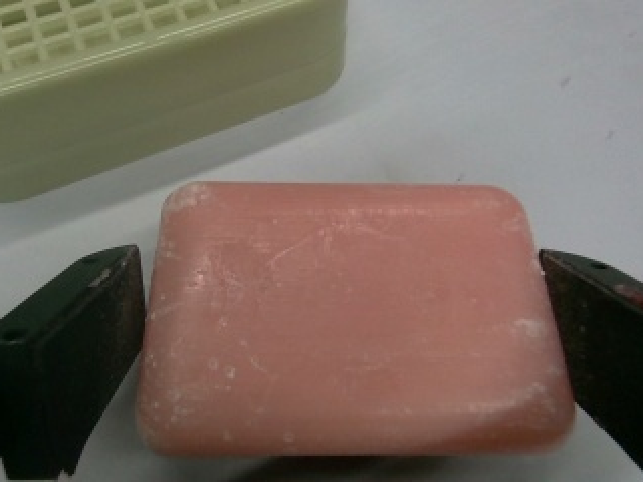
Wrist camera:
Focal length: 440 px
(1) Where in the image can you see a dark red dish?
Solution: dark red dish not visible
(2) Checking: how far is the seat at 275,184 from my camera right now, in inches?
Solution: not in this picture
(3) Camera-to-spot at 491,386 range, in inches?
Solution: 2.8 inches
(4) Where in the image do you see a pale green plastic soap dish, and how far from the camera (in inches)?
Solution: 117,91, 4.0 inches
